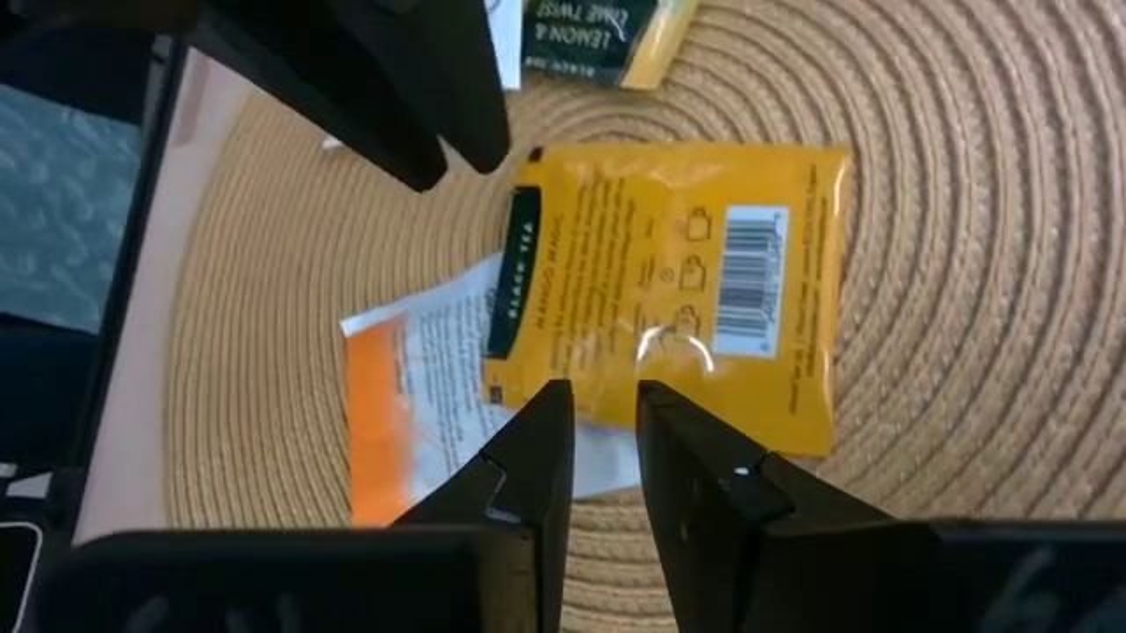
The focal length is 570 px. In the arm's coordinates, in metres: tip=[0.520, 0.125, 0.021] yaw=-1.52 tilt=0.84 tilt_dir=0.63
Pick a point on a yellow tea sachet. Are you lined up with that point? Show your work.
Yellow tea sachet: at (671, 283)
Going straight down, the gripper lands at: (652, 424)
Offset right in the image ≈ 0.008 m
Offset up in the image ≈ 0.029 m
Image right, in the arm's axes = (cos(yaw), sin(yaw)) = (cos(-1.52), sin(-1.52)) = (0.051, -0.999)
Image up, in the arm's axes = (-sin(yaw), cos(yaw)) = (0.999, 0.051)
Move = offset right × image right + offset up × image up = 0.008 × (0.051, -0.999) + 0.029 × (0.999, 0.051) = (0.029, -0.007) m
New position = tip + move = (0.520, 0.125) + (0.029, -0.007) = (0.549, 0.118) m
Length of the move = √(0.029² + (-0.007)²) = 0.030 m
Lined up (within 0.02 m)? 0.030 ≥ 0.02, so no
